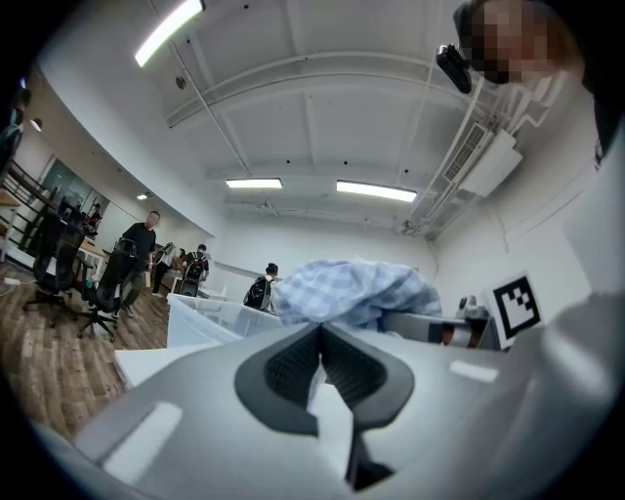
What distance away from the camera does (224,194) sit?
3655 mm

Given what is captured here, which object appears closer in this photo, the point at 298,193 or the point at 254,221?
the point at 298,193

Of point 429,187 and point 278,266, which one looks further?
point 278,266

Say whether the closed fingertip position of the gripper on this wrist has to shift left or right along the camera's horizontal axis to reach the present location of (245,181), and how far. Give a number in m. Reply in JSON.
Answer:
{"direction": "left", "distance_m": 1.212}

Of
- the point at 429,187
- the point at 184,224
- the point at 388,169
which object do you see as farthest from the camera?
the point at 184,224

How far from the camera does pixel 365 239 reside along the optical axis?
3171 millimetres

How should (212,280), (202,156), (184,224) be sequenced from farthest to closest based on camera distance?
(184,224), (212,280), (202,156)

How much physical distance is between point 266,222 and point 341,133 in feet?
8.919

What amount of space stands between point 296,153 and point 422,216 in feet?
8.858

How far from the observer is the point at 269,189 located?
10.385ft

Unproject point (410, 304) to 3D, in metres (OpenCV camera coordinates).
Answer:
(0.120, 0.070, 0.159)

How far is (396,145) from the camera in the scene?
5.713 ft

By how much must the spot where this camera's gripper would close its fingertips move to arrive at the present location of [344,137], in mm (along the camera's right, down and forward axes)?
(424, -1707, 1742)

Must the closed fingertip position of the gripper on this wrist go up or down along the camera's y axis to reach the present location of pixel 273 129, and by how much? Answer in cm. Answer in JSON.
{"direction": "up", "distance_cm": 195.5}

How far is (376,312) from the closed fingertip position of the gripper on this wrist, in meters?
0.092

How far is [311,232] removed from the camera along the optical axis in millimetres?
3414

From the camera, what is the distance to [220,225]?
3.739 meters

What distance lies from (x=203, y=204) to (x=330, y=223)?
320.6 cm

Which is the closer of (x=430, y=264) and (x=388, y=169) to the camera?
(x=388, y=169)

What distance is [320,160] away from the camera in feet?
7.612

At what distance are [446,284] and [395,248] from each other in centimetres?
129.2

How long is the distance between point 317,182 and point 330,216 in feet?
3.153

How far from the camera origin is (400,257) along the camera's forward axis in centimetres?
291.9

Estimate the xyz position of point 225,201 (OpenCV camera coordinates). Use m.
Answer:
(-2.545, -1.339, 3.693)

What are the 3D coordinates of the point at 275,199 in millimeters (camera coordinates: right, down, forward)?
(-942, -1188, 3388)

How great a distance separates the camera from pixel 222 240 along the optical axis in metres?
3.761

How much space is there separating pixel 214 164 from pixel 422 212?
463.3 centimetres
